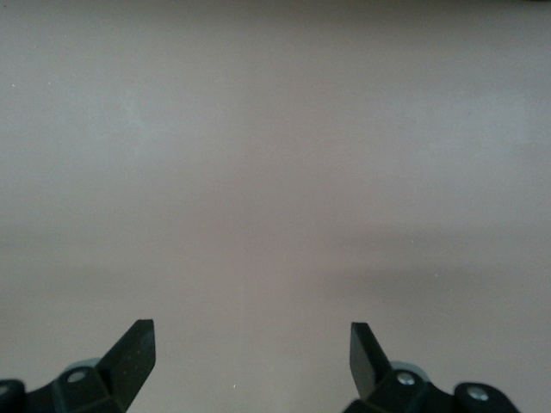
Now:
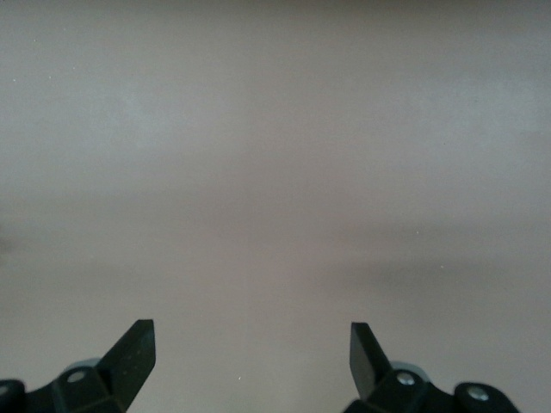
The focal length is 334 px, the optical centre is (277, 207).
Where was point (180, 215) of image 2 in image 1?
[177, 221]
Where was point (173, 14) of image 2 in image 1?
[174, 23]
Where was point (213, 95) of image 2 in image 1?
[212, 104]
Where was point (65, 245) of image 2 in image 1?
[62, 250]
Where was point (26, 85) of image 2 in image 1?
[25, 90]
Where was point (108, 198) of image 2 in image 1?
[106, 203]
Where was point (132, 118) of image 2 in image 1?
[131, 124]
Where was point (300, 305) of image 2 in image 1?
[296, 312]
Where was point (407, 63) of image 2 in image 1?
[403, 75]
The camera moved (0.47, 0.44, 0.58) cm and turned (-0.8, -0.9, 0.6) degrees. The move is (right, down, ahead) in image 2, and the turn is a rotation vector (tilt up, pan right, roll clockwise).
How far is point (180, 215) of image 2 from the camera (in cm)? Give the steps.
In image 1: (177, 221)
Lens distortion: small
With the camera's turn undone = (177, 221) rotated by (0.8, 0.9, -0.6) degrees = (183, 217)
Disparity in x = 183 − 180 = 3 px, too small to triangulate
Depth by eye ≈ 58.2 cm
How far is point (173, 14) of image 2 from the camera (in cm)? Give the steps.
In image 1: (174, 23)
Lens distortion: small
With the camera's turn undone = (174, 23) rotated by (0.8, 0.9, -0.6) degrees = (177, 19)
Disparity in y = 19 − 14 = 5 px, too small to triangulate
Depth by eye ≈ 53.2 cm
